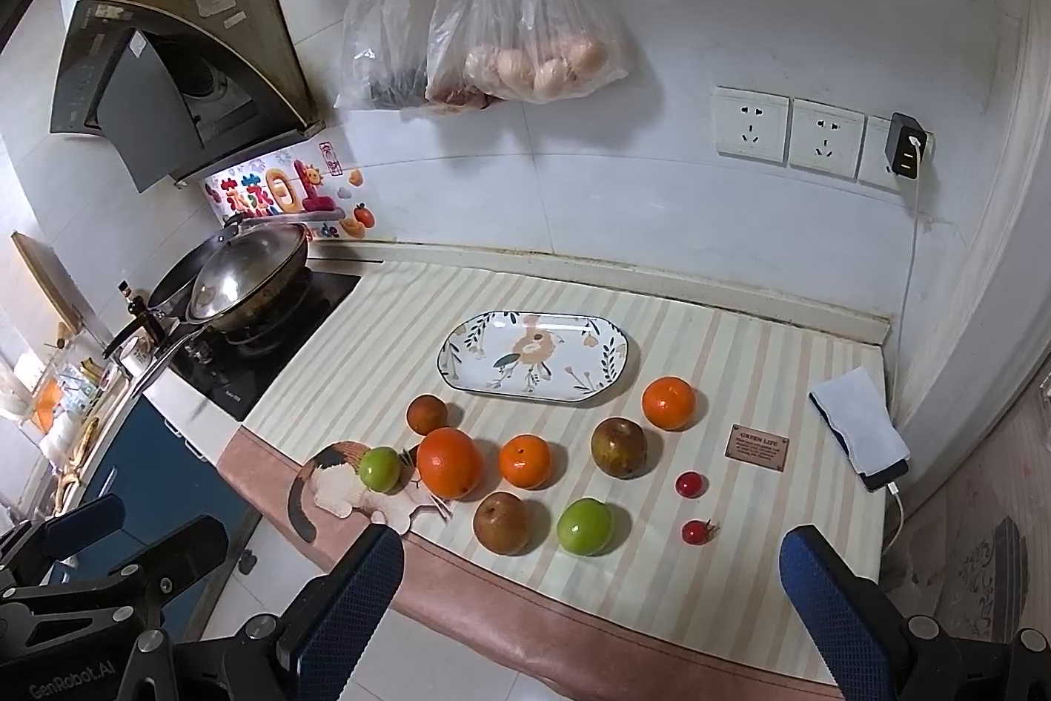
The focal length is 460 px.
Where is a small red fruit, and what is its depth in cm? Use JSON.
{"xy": [689, 484], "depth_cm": 50.0}
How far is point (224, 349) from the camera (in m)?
0.83
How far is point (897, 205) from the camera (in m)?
0.45
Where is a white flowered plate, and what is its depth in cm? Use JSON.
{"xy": [549, 357], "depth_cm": 66.1}
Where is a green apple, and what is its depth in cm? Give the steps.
Pixel: (586, 524)
Edge pixels: (584, 498), (584, 555)
Apparent span = 555 − 498 = 57 px
True span ≈ 6.0 cm
Distance = focal length × true span ÷ apparent span = 460 × 6.0 ÷ 57 = 48.4 cm
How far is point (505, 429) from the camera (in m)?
0.60
